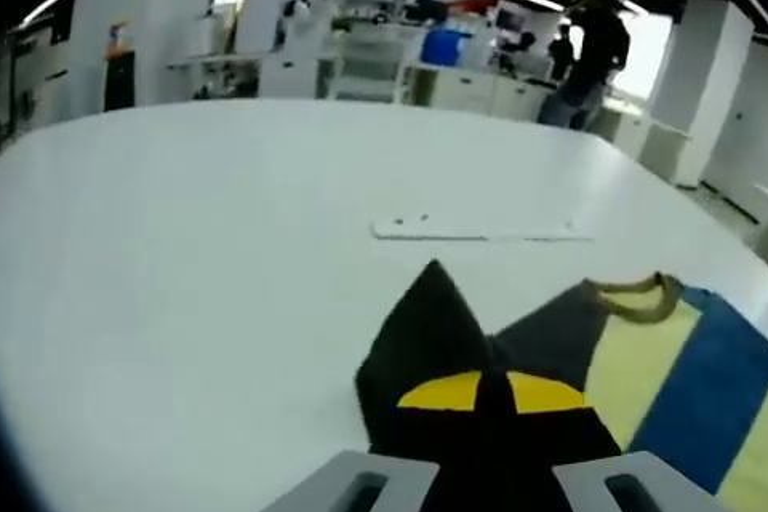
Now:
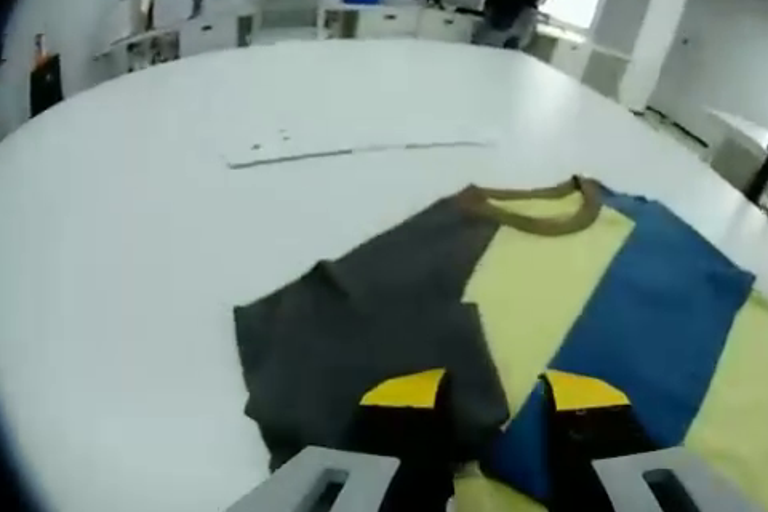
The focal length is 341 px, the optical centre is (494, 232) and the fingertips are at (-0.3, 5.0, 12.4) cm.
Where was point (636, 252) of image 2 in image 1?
[701, 337]
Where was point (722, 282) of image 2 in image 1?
[763, 360]
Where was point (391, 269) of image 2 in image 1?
[536, 345]
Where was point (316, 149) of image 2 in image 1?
[454, 233]
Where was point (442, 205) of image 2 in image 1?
[568, 295]
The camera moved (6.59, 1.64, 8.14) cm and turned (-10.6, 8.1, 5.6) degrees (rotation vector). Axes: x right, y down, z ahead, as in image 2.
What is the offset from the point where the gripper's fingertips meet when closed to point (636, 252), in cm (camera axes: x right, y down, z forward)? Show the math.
Same point in image 1: (701, 337)
Lens distortion: too large to triangulate
Depth ~ 26.9 cm
Right of the camera ~ 11.9 cm
Down from the camera ~ 1.7 cm
Offset = (right, down, depth) - fingertips = (11.9, 1.7, 26.9) - (-0.3, 5.0, 12.4) = (12.2, -3.3, 14.5) cm
Between the fingers? no
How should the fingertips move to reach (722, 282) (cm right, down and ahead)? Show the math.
Same point in image 1: (763, 360)
Lens distortion: too large to triangulate
Depth ~ 25.7 cm
Right of the camera ~ 20.7 cm
Down from the camera ~ 4.6 cm
Offset = (right, down, depth) - fingertips = (20.7, 4.6, 25.7) - (-0.3, 5.0, 12.4) = (21.0, -0.4, 13.3) cm
Between the fingers? no
